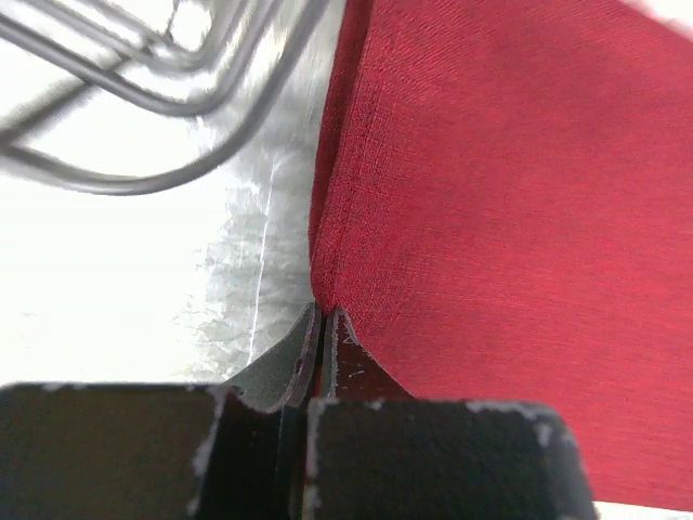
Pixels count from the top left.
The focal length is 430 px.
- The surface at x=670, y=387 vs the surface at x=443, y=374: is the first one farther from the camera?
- yes
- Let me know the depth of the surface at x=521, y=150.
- 0.175 m
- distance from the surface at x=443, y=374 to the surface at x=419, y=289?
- 0.048 m
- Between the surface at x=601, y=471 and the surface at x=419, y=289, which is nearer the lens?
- the surface at x=419, y=289
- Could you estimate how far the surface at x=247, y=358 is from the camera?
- 0.194 m
